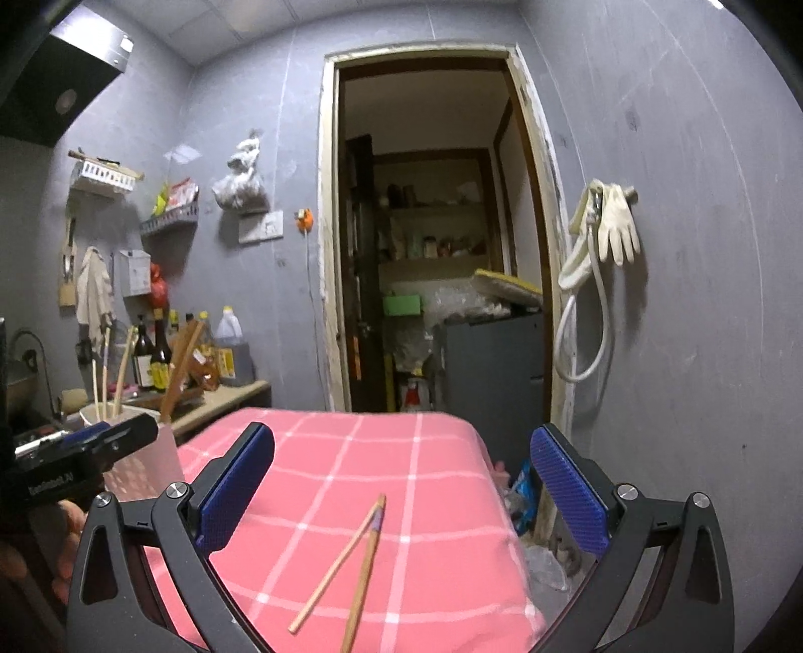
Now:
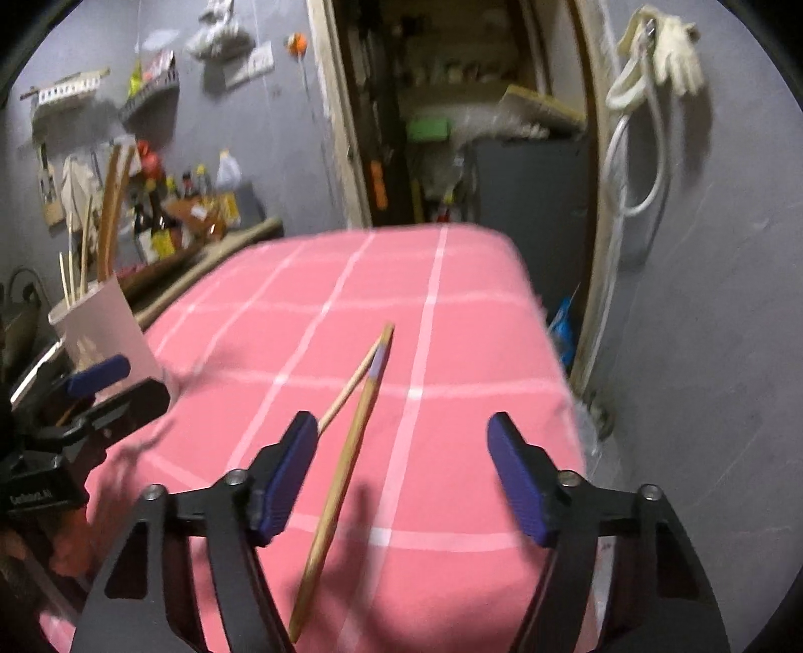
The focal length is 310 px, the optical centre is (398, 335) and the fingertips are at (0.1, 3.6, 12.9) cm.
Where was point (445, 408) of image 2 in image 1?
[427, 547]
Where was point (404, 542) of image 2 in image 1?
[409, 619]
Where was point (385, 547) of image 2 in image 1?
[397, 623]
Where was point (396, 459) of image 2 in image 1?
[397, 576]
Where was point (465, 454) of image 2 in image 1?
[445, 571]
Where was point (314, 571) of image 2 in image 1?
[349, 641]
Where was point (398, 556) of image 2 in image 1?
[406, 628]
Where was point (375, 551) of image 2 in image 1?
[390, 626]
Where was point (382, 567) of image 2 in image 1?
[396, 635]
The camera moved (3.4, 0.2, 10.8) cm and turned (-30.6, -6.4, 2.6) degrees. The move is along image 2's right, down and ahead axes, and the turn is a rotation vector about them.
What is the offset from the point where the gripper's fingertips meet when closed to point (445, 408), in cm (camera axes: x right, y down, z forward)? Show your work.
Match in image 1: (427, 547)
Lens distortion: too large to triangulate
Estimated depth ~ 18.9 cm
Right of the camera ~ 2.9 cm
Down from the camera ~ 4.6 cm
Offset = (right, down, depth) - fingertips = (2.9, 4.6, 18.9) - (0.1, 3.6, 12.9) = (2.8, 1.0, 6.0) cm
Would closing now pinch that exact spot? no
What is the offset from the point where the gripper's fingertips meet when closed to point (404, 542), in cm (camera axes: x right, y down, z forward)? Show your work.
Match in image 1: (409, 619)
Lens distortion: too large to triangulate
Estimated depth ~ 12.0 cm
Right of the camera ~ 0.3 cm
Down from the camera ~ 9.6 cm
Offset = (right, down, depth) - fingertips = (0.3, 9.6, 12.0) - (0.1, 3.6, 12.9) = (0.2, 6.0, -0.9) cm
Would closing now pinch that exact spot? no
